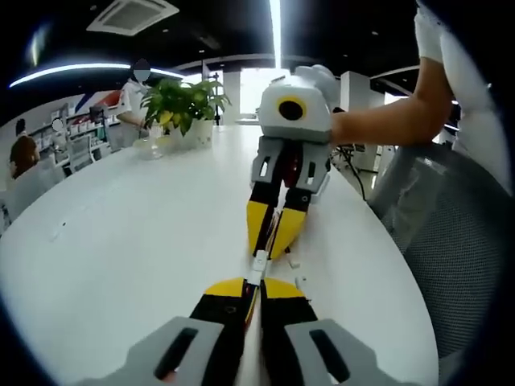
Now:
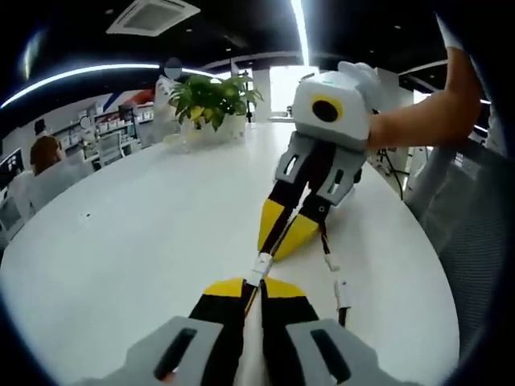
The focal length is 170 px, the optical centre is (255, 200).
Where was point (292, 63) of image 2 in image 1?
[263, 65]
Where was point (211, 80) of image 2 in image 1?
[181, 84]
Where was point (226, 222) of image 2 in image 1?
[194, 227]
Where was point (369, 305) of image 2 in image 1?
[330, 298]
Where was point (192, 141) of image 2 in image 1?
[161, 147]
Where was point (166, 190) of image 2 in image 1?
[137, 197]
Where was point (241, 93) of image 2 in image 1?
[209, 98]
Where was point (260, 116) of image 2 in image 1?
[228, 119]
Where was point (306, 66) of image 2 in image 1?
[277, 69]
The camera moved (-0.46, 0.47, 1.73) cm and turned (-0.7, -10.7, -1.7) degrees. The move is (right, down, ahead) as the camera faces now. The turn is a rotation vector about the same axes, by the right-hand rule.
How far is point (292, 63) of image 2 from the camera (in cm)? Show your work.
Same point in image 1: (263, 65)
Lens distortion: too large to triangulate
Estimated depth ≈ 406.2 cm
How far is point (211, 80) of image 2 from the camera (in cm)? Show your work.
Same point in image 1: (181, 84)
Lens distortion: too large to triangulate
Estimated depth ≈ 53.3 cm
